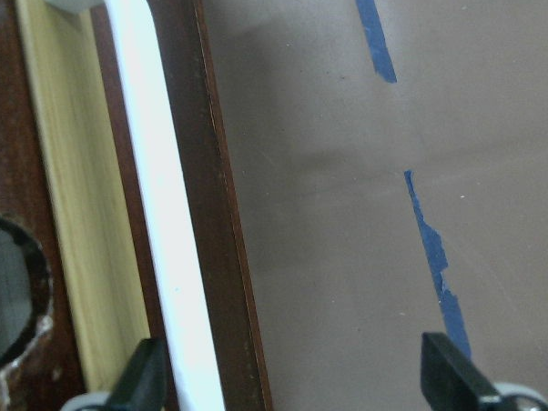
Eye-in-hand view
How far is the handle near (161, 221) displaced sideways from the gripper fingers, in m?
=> left by 0.039 m
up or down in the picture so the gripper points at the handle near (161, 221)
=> up
